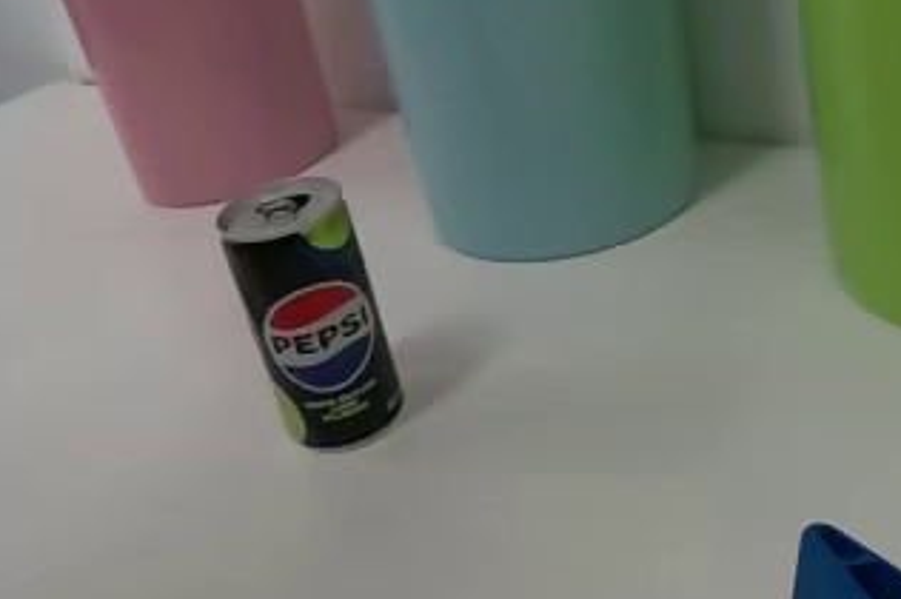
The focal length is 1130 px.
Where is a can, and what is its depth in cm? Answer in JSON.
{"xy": [300, 266], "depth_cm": 42.9}
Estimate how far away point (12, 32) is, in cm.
117.8
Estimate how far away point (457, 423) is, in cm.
46.3
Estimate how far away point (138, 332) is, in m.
0.612
